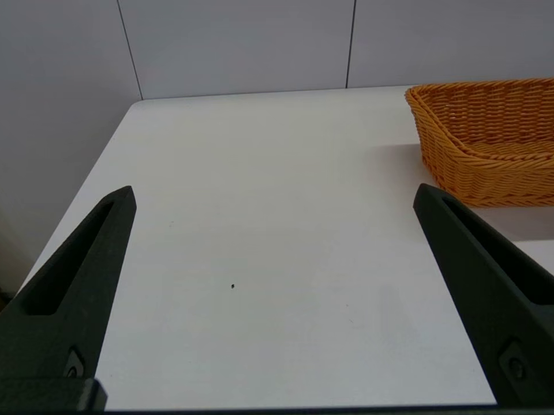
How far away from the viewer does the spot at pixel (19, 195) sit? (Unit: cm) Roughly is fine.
79 cm
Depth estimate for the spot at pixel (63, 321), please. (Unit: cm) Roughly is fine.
7 cm
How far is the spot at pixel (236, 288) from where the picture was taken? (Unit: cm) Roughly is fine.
36 cm
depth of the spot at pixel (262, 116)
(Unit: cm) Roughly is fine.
63 cm
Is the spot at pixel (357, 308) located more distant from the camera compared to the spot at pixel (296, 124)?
no
